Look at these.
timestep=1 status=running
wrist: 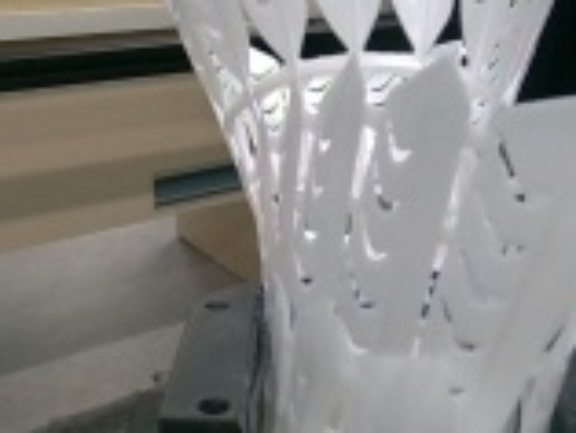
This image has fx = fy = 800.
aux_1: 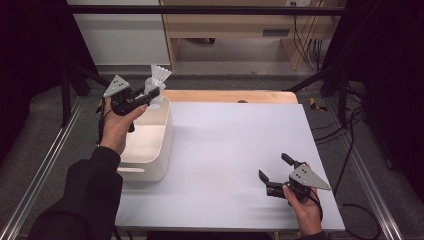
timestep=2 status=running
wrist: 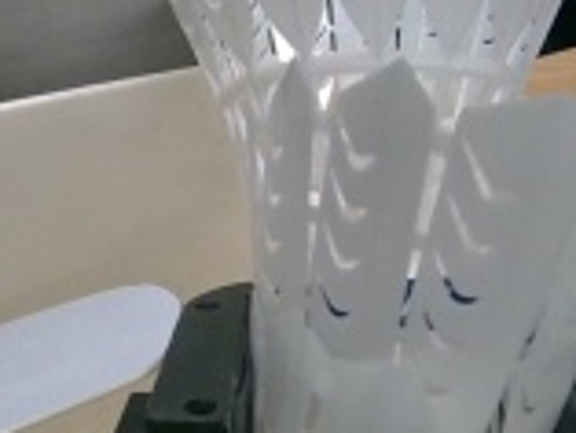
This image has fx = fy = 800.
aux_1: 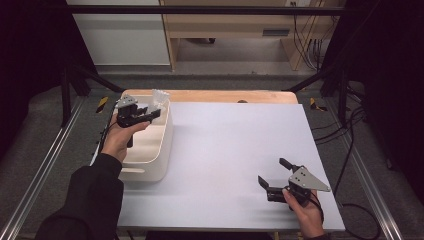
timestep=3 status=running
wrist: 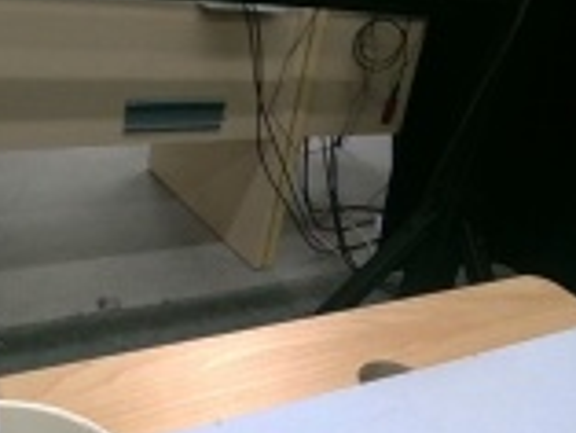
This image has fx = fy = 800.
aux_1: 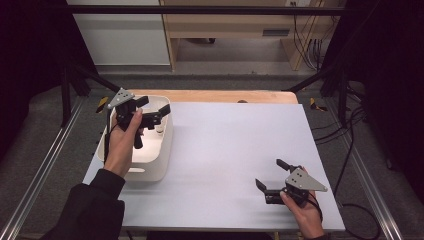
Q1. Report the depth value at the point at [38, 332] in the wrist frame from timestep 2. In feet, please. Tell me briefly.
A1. It's roughly 1 foot from the lens.

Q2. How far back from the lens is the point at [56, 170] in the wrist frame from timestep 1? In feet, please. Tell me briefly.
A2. 5 feet from the camera.

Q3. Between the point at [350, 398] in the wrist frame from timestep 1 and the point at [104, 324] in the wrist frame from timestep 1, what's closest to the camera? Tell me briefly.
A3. The point at [350, 398] in the wrist frame from timestep 1 is closer to the camera.

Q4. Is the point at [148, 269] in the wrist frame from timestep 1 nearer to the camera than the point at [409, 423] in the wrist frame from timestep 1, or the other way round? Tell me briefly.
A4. That would be the point at [409, 423] in the wrist frame from timestep 1.

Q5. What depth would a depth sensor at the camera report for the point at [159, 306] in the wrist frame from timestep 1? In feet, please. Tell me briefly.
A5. 6 feet.

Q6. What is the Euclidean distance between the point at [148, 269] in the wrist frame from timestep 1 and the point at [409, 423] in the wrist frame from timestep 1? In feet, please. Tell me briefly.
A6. That's roughly 7 feet.

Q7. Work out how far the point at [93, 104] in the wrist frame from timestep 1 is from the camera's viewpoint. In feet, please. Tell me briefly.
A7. About 5 feet from the camera.

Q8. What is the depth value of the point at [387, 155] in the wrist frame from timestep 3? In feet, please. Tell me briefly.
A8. 7 feet from the camera.

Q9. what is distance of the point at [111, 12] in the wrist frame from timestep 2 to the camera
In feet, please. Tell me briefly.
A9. Approximately 6 feet.

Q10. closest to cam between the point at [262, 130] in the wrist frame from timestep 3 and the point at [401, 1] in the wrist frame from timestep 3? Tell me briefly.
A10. Going with the point at [401, 1] in the wrist frame from timestep 3.

